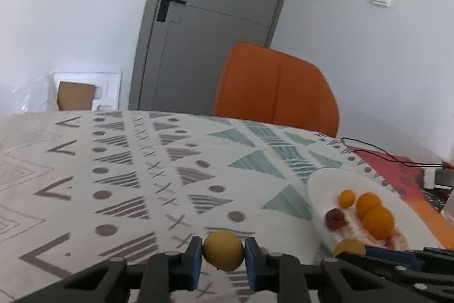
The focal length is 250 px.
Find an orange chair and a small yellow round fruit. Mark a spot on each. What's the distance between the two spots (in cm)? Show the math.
Orange chair: pixel (275, 87), depth ≈ 77.1 cm
Small yellow round fruit: pixel (222, 251), depth ≈ 13.1 cm
Offset across the image ≈ 38.5 cm
Depth offset = 77.1 − 13.1 = 64.0 cm
Total distance = √(offset across the image² + depth offset²) = √(38.5² + 64.0²) = 74.7 cm
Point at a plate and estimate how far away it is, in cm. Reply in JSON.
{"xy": [323, 182], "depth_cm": 30.2}
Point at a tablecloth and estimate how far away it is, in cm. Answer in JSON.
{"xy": [125, 177], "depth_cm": 25.4}
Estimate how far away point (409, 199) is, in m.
0.439
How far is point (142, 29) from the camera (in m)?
1.245
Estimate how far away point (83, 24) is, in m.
1.091
